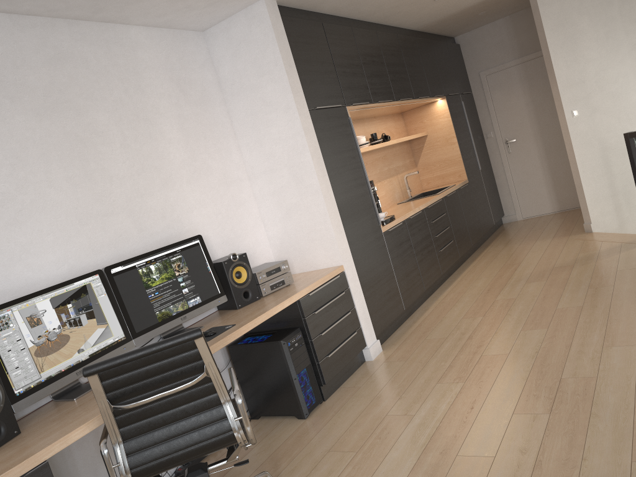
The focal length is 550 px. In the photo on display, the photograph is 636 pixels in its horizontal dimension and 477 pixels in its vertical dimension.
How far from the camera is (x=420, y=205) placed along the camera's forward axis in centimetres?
547

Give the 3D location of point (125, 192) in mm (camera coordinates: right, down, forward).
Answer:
(-1150, -272, 3286)

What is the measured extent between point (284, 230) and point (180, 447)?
2.18 m

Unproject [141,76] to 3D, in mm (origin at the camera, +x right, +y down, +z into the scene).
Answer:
(-1139, -1046, 3562)

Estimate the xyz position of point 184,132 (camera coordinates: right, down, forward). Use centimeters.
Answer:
(-92, -73, 378)

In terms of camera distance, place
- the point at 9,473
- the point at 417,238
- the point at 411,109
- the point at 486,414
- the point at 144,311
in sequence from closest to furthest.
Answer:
1. the point at 9,473
2. the point at 486,414
3. the point at 144,311
4. the point at 417,238
5. the point at 411,109

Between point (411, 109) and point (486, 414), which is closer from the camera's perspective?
point (486, 414)

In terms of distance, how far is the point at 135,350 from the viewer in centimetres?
209

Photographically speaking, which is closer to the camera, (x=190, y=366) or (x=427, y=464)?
(x=190, y=366)

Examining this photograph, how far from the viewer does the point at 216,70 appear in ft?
13.7

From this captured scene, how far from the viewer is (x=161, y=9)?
136 inches

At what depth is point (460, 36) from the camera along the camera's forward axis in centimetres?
758

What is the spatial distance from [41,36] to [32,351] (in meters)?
1.72

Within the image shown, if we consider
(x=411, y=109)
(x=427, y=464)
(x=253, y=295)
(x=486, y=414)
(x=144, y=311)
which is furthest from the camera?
(x=411, y=109)

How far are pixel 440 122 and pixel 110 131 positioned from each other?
4519 millimetres

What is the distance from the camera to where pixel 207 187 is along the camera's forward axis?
387 centimetres

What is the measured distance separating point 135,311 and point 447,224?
380 cm

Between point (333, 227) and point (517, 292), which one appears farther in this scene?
point (517, 292)

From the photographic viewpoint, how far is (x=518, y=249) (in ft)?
20.1

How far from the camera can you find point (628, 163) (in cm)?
593

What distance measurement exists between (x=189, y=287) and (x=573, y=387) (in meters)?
2.21

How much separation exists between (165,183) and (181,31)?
3.92 feet

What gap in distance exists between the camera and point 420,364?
3.75 m
